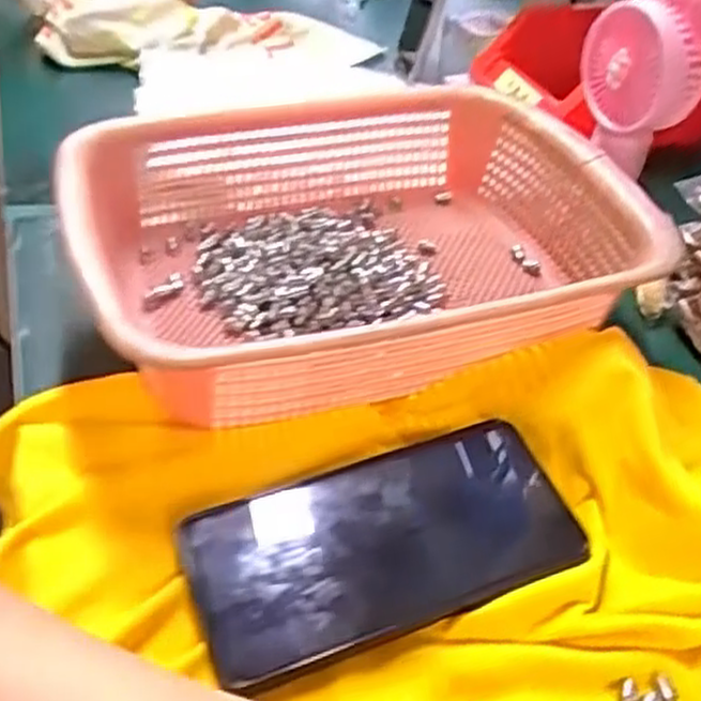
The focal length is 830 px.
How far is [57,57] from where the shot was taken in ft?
2.319

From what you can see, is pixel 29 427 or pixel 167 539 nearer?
pixel 167 539

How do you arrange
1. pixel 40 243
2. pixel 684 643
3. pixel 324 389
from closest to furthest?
pixel 684 643 < pixel 324 389 < pixel 40 243

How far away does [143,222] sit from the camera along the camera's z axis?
0.506 metres

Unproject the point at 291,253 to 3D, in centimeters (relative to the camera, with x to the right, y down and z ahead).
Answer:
(-3.4, -5.5, 47.1)

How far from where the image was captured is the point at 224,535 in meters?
0.336

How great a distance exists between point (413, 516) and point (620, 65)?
304 millimetres

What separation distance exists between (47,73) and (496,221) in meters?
0.448

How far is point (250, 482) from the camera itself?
14.20 inches

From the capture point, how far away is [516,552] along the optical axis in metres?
0.344

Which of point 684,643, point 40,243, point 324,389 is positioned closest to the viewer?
point 684,643

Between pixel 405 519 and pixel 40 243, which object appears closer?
pixel 405 519

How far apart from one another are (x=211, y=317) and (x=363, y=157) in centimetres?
16.5

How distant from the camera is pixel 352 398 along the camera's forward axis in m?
0.394

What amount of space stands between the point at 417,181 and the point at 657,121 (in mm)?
154

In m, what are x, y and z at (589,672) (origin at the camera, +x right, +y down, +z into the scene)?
(0.094, 0.126, 0.325)

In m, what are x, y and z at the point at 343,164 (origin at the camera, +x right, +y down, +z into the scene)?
(-0.005, -0.121, 0.538)

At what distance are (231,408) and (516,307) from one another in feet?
0.452

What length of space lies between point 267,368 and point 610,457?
0.528 feet

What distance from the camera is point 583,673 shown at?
32.5cm

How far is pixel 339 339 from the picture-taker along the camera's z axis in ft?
1.134

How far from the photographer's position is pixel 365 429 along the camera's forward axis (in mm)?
391

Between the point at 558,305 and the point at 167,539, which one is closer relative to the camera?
the point at 167,539
